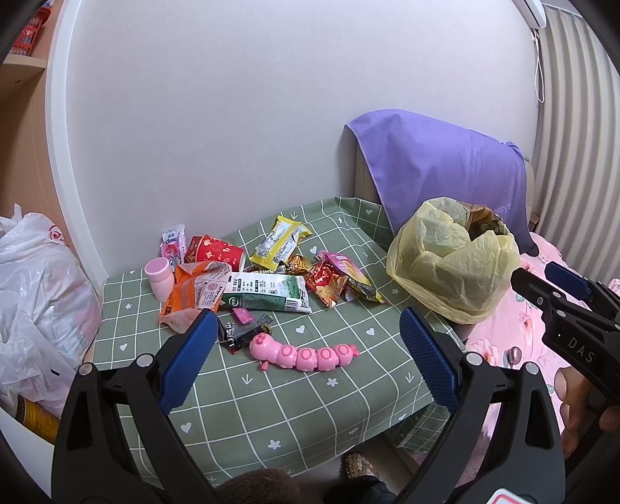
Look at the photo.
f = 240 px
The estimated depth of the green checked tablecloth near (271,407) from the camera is 23.8cm.
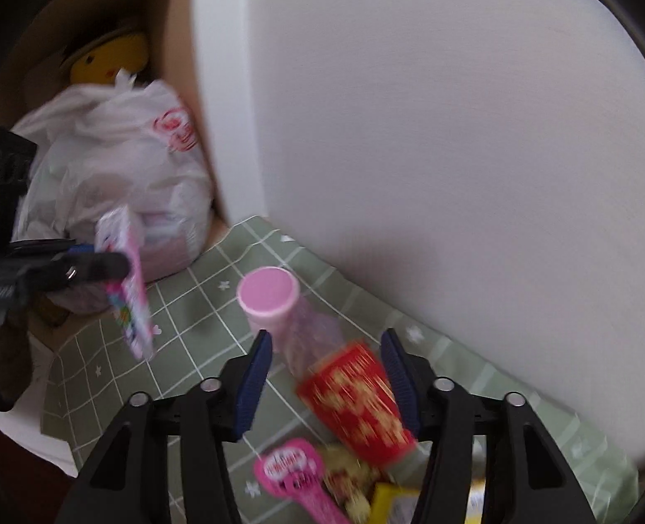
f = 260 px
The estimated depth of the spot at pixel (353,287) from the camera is 25.9cm.
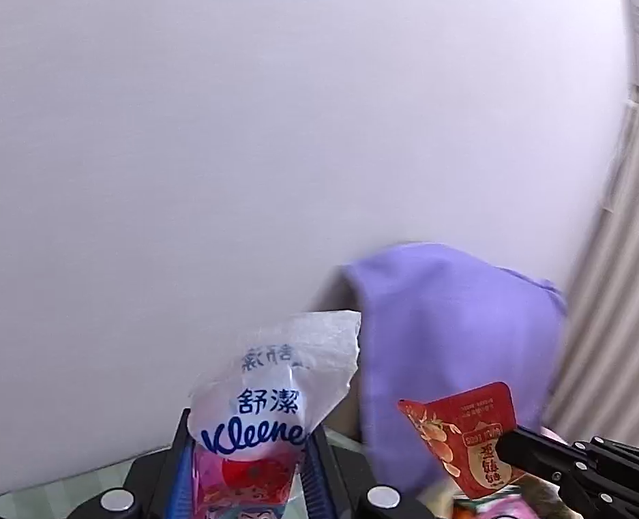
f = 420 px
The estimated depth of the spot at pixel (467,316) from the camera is 47.1cm.
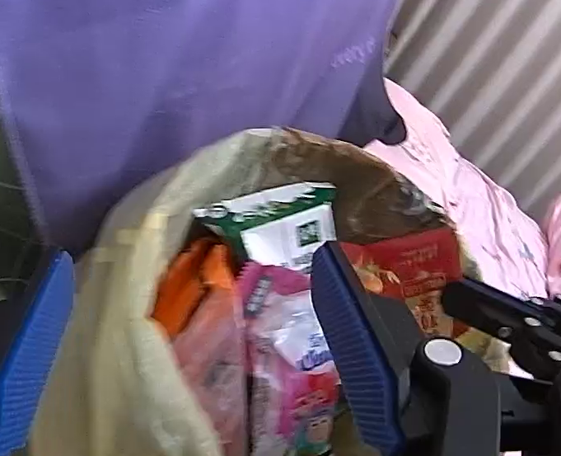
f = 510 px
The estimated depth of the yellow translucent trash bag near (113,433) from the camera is 17.2cm.
